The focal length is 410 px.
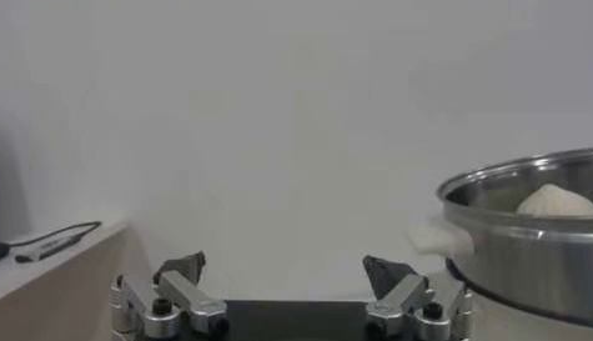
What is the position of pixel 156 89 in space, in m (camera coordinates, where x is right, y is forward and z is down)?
(-0.245, 0.698, -0.141)

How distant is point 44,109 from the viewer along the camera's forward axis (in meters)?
0.718

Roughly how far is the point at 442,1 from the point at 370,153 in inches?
10.21

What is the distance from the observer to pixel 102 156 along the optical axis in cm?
71.9

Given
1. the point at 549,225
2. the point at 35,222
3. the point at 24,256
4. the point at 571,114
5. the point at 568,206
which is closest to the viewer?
the point at 549,225

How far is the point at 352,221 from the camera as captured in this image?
2.293ft

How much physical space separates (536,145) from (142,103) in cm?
64.9

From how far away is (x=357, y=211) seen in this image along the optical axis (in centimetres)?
69.6

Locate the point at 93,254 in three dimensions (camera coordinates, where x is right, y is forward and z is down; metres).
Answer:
(-0.376, 0.736, 0.154)

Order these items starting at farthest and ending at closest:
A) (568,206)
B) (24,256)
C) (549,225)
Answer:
(24,256)
(568,206)
(549,225)

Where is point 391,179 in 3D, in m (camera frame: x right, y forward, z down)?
(0.154, 0.685, 0.014)

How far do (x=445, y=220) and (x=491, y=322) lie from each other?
3.68 inches

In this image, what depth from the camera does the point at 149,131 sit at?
0.707m

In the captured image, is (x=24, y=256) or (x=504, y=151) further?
(x=504, y=151)

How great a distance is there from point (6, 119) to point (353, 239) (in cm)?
67.0

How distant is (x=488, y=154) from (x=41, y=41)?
31.25 inches

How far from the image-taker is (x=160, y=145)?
2.325 feet

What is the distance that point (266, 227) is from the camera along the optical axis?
2.333 feet

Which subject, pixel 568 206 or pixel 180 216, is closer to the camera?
pixel 568 206

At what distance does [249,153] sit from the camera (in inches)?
27.48

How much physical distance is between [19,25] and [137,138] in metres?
0.305

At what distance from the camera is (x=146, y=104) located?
70.3 cm

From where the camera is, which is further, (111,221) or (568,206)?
(111,221)
